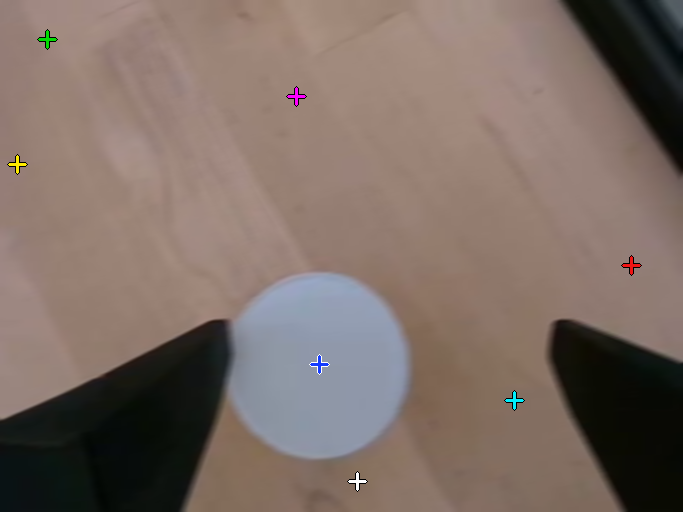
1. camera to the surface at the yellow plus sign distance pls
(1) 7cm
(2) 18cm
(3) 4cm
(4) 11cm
(2) 18cm
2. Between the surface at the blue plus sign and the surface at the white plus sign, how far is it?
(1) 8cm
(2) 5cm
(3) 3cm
(1) 8cm
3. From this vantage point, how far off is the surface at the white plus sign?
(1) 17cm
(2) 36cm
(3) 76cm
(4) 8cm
(1) 17cm
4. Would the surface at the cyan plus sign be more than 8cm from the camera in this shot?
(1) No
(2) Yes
(2) Yes
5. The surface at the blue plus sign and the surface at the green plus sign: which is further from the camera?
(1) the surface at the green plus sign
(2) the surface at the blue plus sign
(1) the surface at the green plus sign
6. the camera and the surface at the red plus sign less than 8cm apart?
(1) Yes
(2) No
(2) No
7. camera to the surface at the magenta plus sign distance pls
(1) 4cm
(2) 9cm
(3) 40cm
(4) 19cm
(4) 19cm
